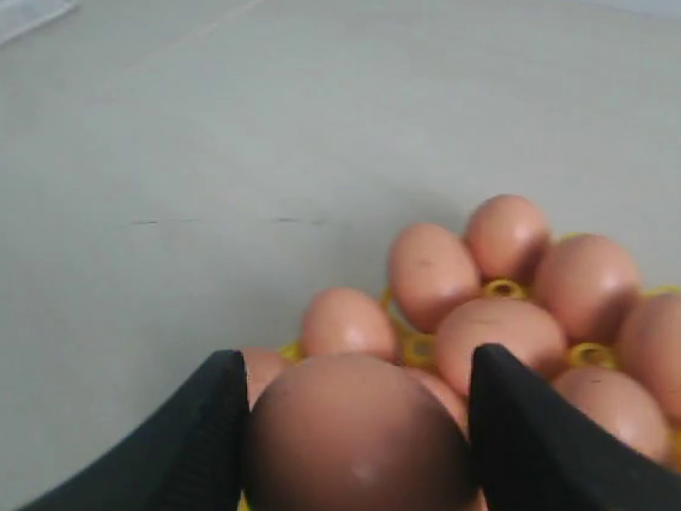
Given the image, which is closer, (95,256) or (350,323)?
(350,323)

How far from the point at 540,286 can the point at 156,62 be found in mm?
556

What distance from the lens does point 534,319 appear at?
9.32 inches

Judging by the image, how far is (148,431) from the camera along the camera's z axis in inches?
3.48

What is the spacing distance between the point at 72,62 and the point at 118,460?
0.762 meters

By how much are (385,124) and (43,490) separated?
33.6 centimetres

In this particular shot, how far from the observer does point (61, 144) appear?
1.931 ft

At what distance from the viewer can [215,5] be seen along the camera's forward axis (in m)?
0.747

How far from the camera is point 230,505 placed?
0.107 metres

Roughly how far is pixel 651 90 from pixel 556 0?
171 millimetres

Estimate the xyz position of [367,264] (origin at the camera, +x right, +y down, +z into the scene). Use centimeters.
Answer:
(1.7, 0.6, 37.3)

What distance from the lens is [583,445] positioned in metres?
0.080

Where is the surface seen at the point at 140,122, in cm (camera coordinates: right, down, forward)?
(-19.6, -13.0, 58.0)

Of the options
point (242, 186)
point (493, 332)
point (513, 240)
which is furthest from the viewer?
point (242, 186)

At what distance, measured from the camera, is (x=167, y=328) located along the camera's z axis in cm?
38.0

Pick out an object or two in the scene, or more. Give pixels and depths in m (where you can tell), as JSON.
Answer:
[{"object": "yellow tray", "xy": [501, 288]}, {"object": "held egg", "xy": [357, 455], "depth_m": 0.096}]

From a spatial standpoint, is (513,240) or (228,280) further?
(228,280)

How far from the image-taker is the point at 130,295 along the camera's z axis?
16.14 inches
